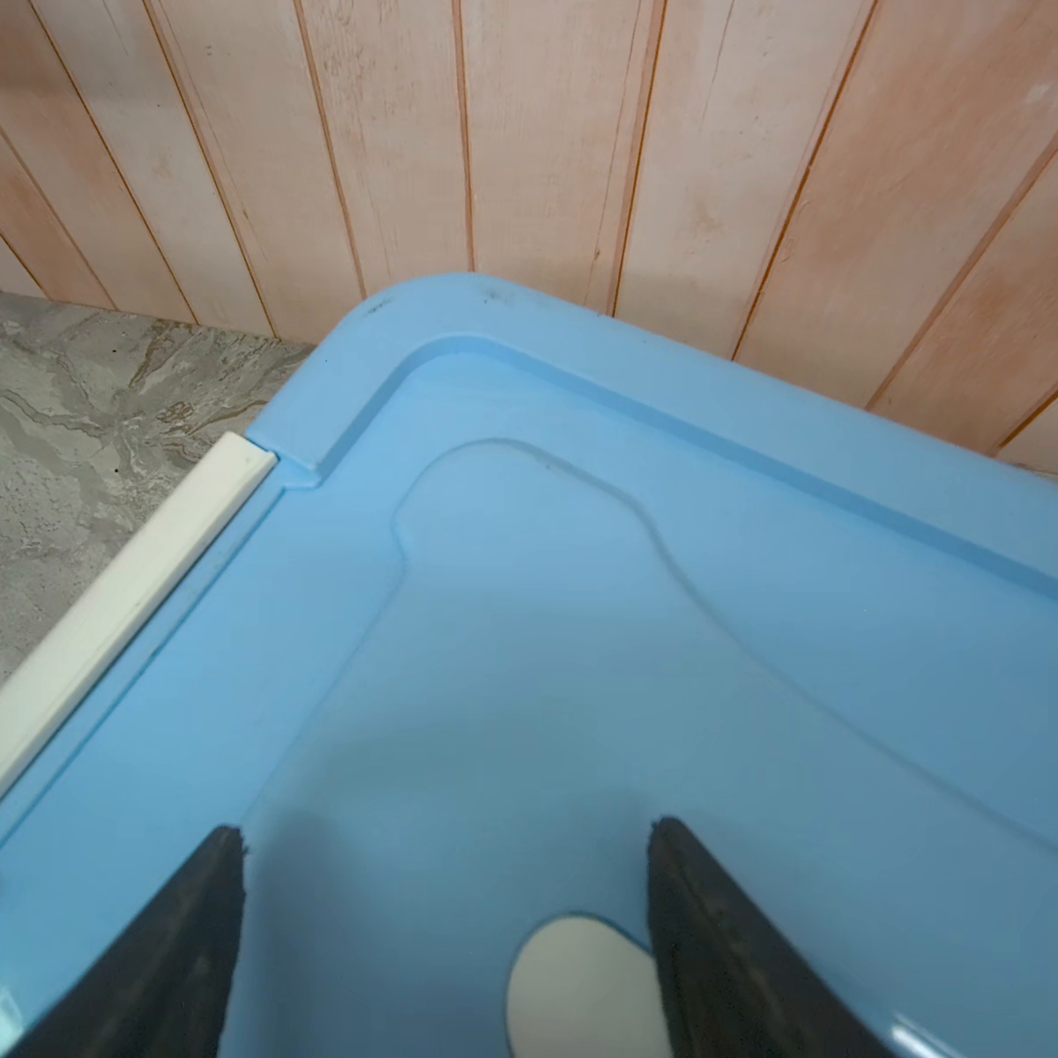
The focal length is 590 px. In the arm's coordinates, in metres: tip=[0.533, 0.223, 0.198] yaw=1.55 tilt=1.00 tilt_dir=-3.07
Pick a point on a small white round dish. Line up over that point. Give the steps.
Small white round dish: at (582, 994)
Going straight down, the gripper lands at: (441, 857)
Gap right in the image: about 0.021 m
Gap up in the image: about -0.018 m
Image right, in the arm's axes = (cos(yaw), sin(yaw)) = (cos(1.55), sin(1.55)) = (0.021, 1.000)
Image up, in the arm's axes = (-sin(yaw), cos(yaw)) = (-1.000, 0.021)
Move = gap right * image right + gap up * image up = 0.021 * (0.021, 1.000) + (-0.018) * (-1.000, 0.021) = (0.018, 0.021) m
New position = tip + move = (0.533, 0.223) + (0.018, 0.021) = (0.551, 0.244) m
Length of the move = sqrt(0.018^2 + 0.021^2) = 0.028 m
Lined up to begin with (within 0.02 m)? 0.028 >= 0.02, so no
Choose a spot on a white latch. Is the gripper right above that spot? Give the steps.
White latch: at (97, 642)
Going straight down, the gripper lands at: (441, 857)
Gap right in the image: about -0.071 m
Gap up in the image: about 0.038 m
Image right, in the arm's axes = (cos(yaw), sin(yaw)) = (cos(1.55), sin(1.55)) = (0.021, 1.000)
Image up, in the arm's axes = (-sin(yaw), cos(yaw)) = (-1.000, 0.021)
Move = gap right * image right + gap up * image up = -0.071 * (0.021, 1.000) + 0.038 * (-1.000, 0.021) = (-0.039, -0.070) m
New position = tip + move = (0.533, 0.223) + (-0.039, -0.070) = (0.494, 0.153) m
Length of the move = sqrt((-0.039)^2 + (-0.070)^2) = 0.080 m
Lined up (within 0.02 m)? 0.080 >= 0.02, so no
